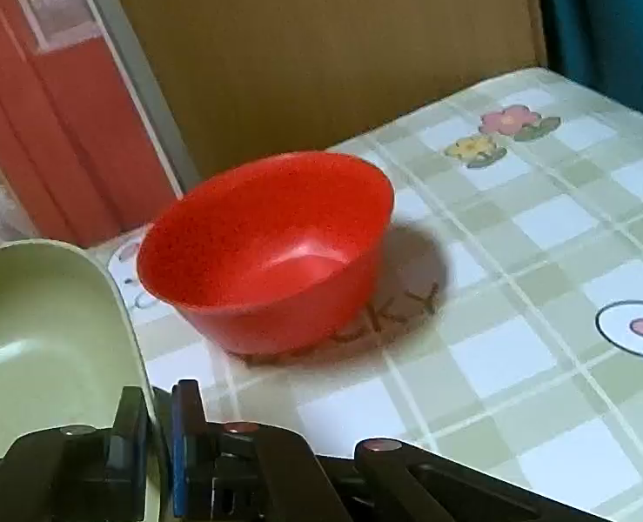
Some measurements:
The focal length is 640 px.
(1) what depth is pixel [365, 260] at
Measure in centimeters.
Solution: 25.8 cm.
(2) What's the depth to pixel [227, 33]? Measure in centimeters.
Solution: 43.8 cm.
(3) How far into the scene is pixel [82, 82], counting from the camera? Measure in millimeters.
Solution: 394 mm.
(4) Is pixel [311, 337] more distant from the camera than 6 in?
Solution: Yes.
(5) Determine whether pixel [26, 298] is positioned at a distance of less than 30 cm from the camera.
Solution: Yes.
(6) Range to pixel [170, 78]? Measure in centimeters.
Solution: 44.1 cm.
